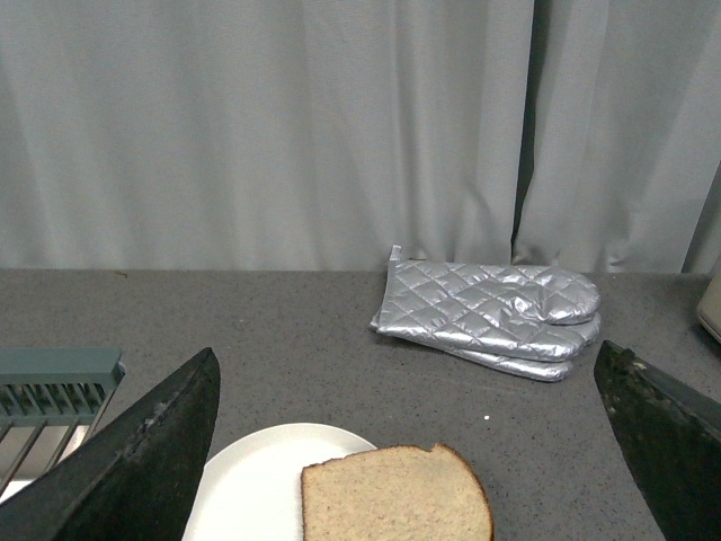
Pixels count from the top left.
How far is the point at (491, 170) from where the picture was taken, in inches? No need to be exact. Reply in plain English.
The point at (491, 170) lies at roughly 22 in from the camera.
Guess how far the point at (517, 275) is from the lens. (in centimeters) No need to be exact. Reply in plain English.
In this image, the depth of the point at (517, 275) is roughly 57 cm.
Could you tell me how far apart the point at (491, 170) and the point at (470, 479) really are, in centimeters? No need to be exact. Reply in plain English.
distance from the point at (491, 170) to the point at (470, 479) is roughly 37 cm
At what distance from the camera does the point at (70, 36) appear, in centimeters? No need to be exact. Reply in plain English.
The z-distance from the camera to the point at (70, 36) is 48 cm.
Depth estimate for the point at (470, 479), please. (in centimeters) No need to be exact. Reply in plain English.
The z-distance from the camera to the point at (470, 479) is 33 cm.
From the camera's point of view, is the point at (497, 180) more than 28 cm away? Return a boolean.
True
